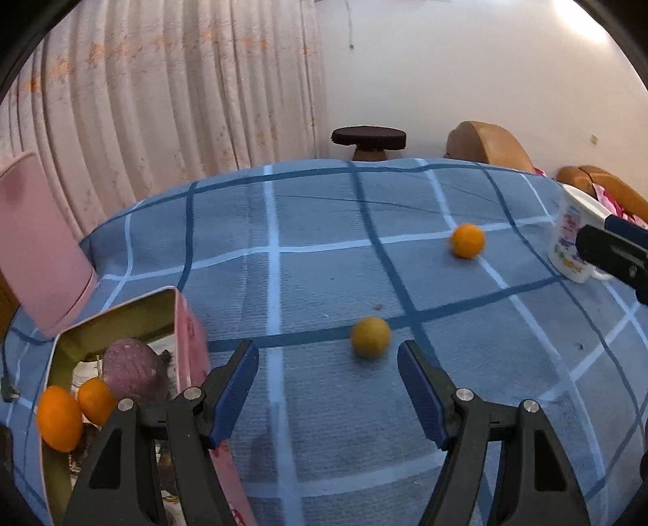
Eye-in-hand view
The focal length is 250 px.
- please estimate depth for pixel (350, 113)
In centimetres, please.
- About 203.2cm.
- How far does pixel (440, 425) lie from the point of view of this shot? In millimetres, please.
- About 63mm.
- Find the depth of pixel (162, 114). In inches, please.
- About 28.6in.
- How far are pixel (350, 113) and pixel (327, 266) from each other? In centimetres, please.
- About 241.6cm.
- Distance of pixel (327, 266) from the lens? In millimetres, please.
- About 231mm.
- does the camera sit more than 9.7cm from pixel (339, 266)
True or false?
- True.
